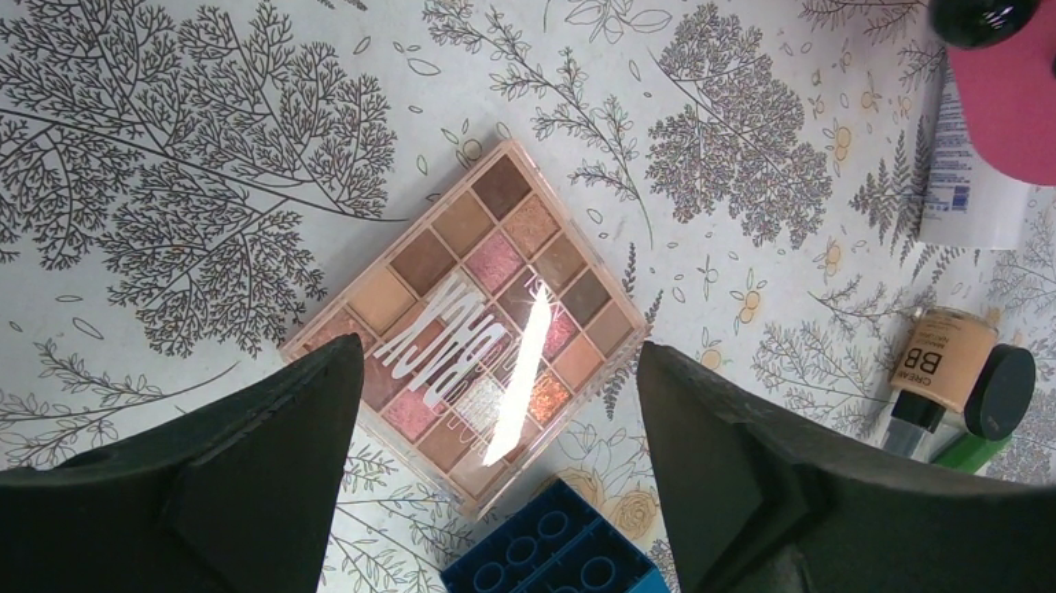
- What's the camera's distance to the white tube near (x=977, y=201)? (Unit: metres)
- 0.302m
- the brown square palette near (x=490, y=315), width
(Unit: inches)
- 4.2in
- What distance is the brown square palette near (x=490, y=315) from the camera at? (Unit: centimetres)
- 21.9cm
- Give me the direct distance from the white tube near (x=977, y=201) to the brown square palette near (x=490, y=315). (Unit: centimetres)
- 26.8cm
